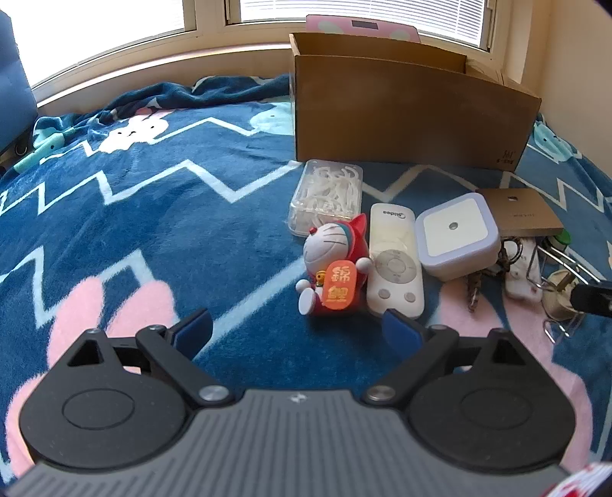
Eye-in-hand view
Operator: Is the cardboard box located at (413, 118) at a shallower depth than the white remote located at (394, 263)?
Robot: No.
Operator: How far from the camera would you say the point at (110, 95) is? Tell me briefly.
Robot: Estimated at 512 millimetres.
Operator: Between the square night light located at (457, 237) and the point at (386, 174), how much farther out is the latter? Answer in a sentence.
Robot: The point at (386, 174) is 122 millimetres farther back.
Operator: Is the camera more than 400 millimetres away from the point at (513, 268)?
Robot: No.
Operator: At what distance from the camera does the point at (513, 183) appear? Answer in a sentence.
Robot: The camera is 313 millimetres from the point at (513, 183).
